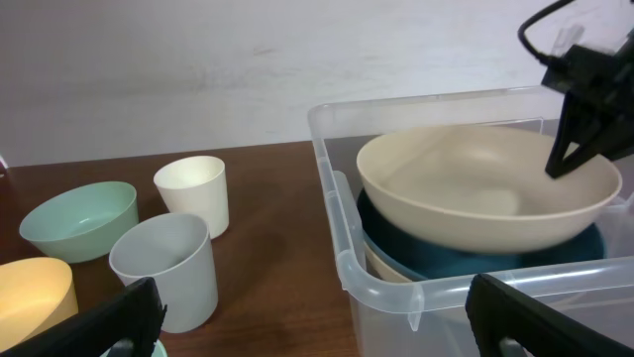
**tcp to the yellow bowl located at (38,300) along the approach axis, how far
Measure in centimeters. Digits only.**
15

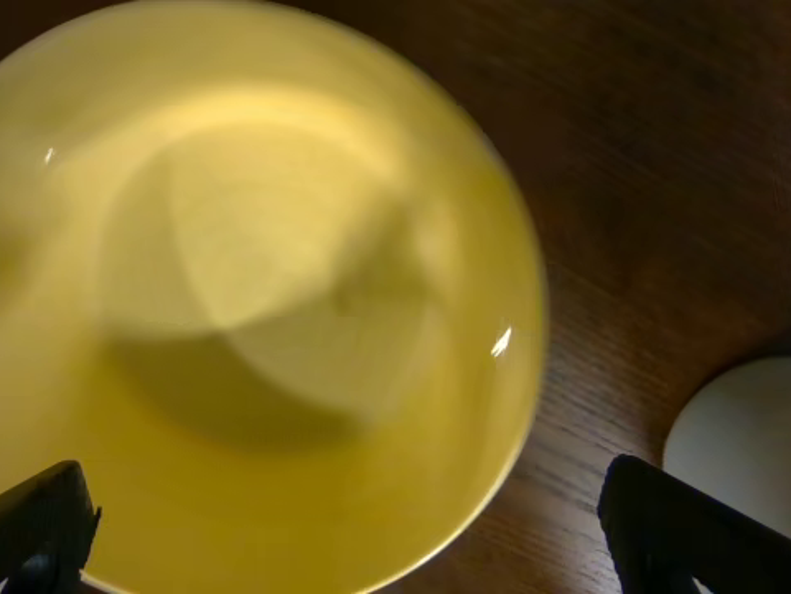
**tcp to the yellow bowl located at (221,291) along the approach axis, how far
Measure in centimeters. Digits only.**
6

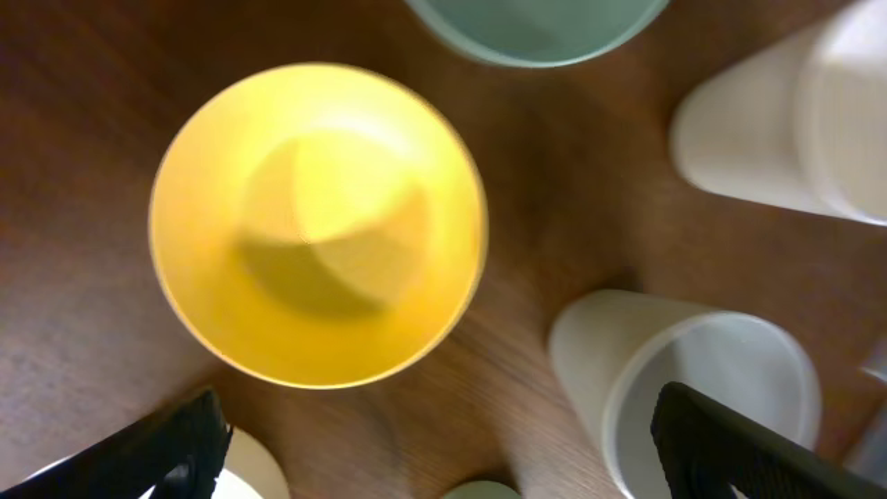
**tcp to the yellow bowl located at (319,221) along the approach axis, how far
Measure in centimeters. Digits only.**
12

